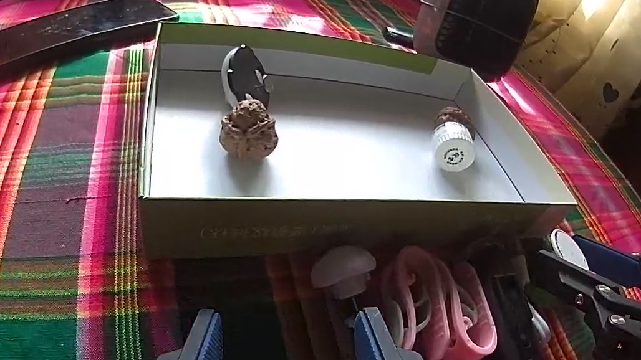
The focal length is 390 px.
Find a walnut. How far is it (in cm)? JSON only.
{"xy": [247, 133], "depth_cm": 16.8}
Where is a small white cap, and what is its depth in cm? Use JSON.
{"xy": [451, 139], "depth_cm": 21.1}
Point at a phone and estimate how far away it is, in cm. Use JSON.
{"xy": [119, 20], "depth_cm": 24.6}
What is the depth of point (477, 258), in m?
0.163
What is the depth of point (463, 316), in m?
0.148
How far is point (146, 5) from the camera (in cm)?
27.2
